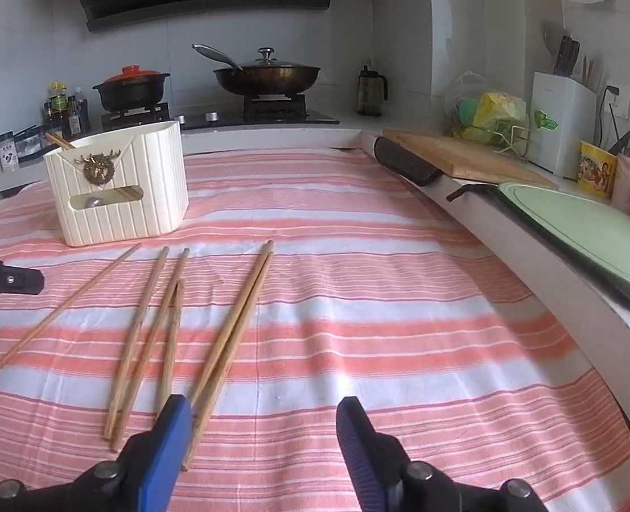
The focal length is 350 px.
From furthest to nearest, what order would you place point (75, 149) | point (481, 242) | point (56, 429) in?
point (481, 242) → point (75, 149) → point (56, 429)

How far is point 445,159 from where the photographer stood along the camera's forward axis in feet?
1.532

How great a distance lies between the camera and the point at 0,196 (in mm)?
684

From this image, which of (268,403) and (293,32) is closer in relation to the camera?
(268,403)

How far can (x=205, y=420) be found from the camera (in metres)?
0.173

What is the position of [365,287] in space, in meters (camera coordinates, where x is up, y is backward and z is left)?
(-0.026, -0.304, -0.045)

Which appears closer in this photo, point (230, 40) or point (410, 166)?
point (410, 166)

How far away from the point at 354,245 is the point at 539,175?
0.402m

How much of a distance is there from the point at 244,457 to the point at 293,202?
357 mm

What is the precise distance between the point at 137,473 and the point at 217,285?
0.245 metres

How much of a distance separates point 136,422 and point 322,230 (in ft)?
0.952

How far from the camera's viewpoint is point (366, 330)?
9.98 inches

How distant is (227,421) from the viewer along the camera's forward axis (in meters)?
0.176

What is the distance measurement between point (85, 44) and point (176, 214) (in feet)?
4.020

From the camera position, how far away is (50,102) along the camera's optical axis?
0.920 m

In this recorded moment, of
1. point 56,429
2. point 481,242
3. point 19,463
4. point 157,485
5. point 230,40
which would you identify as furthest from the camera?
point 230,40

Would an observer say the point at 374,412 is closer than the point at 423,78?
Yes

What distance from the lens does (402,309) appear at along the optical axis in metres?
0.278

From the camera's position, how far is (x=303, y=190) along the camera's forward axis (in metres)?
0.518

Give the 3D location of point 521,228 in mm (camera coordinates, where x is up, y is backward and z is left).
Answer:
(34, -310, -210)

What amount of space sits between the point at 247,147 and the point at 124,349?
64.9 centimetres

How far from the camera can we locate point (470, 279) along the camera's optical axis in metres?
0.327

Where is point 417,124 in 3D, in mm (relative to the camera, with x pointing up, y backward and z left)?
(402, -983, -318)
